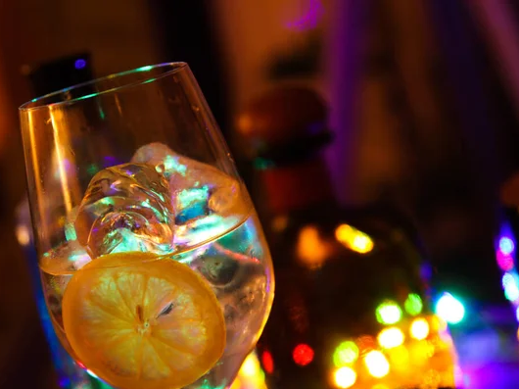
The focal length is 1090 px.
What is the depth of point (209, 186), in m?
0.428
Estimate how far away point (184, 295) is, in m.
0.397
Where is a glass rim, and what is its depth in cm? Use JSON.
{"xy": [95, 81], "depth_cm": 43.5}
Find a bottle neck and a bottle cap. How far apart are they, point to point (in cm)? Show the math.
Bottle neck: pixel (297, 185), depth ≈ 51.2 cm
Bottle cap: pixel (284, 125), depth ≈ 49.1 cm
Offset across the image ≈ 2.7 cm
Depth offset = 51.2 − 49.1 = 2.1 cm
Straight-line distance = √(offset across the image² + depth offset²) = √(2.7² + 2.1²) = 3.4 cm
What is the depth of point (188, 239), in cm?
41.6
